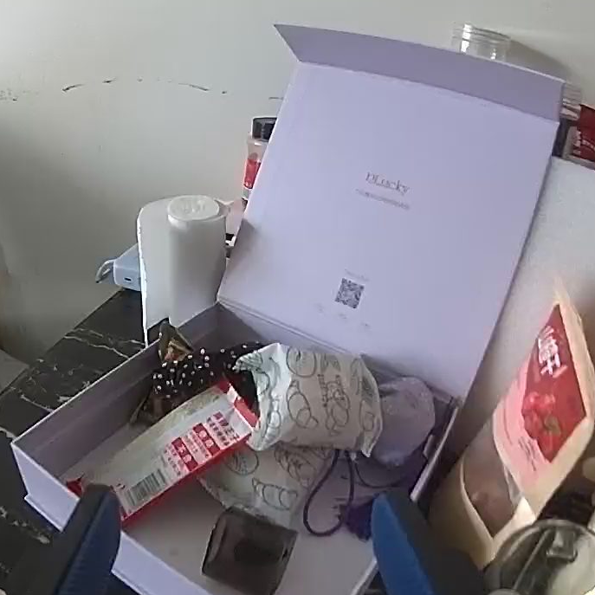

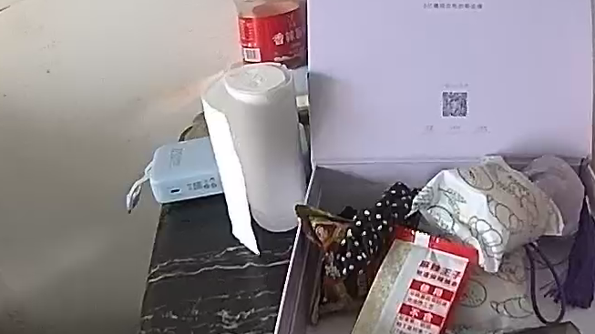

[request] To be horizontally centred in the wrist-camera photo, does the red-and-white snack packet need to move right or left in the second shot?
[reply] left
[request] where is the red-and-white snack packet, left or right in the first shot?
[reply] left
